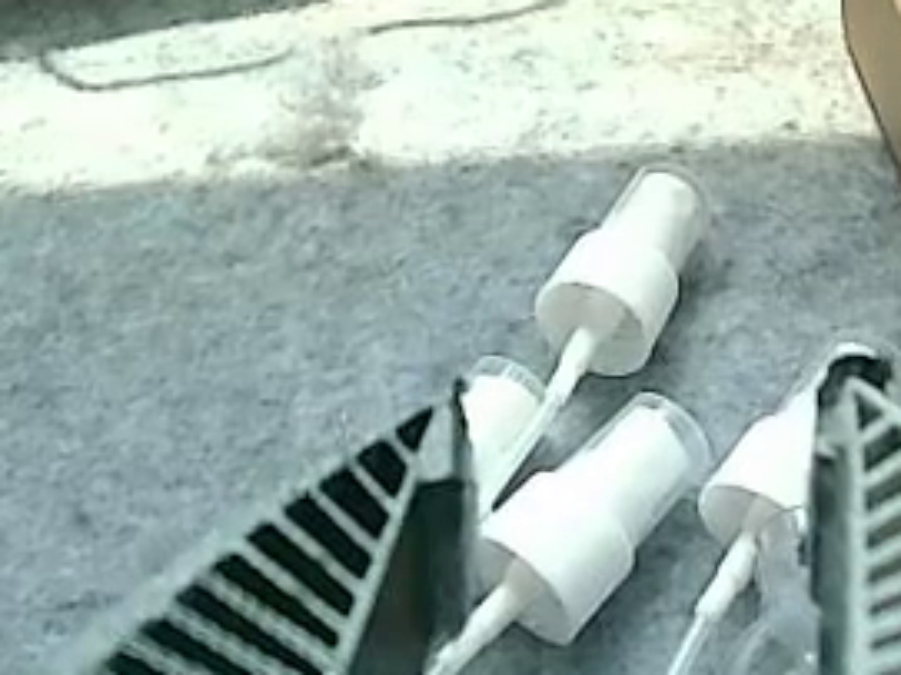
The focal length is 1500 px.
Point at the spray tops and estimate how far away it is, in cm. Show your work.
Location: (593, 523)
Opposite edges: (516, 596), (680, 408)
Span in pixels = sqrt((680 - 516)**2 + (596 - 408)**2) = 249 px
Real span ~ 4.3 cm
Depth = focal length * real span / span in pixels = 1500 * 4.3 / 249 = 25.9 cm
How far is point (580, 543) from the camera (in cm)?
23.5
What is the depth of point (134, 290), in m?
0.314
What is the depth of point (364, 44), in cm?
36.3
